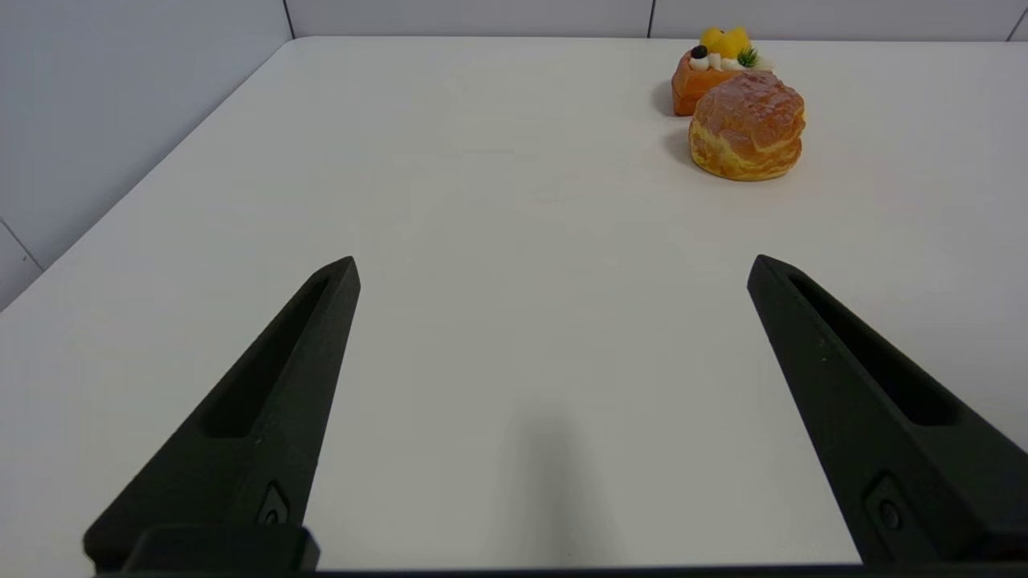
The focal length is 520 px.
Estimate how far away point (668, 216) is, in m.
0.320
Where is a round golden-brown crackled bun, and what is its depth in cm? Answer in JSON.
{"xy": [748, 125], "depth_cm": 32.8}
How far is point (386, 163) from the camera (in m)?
0.367
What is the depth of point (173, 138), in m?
0.396
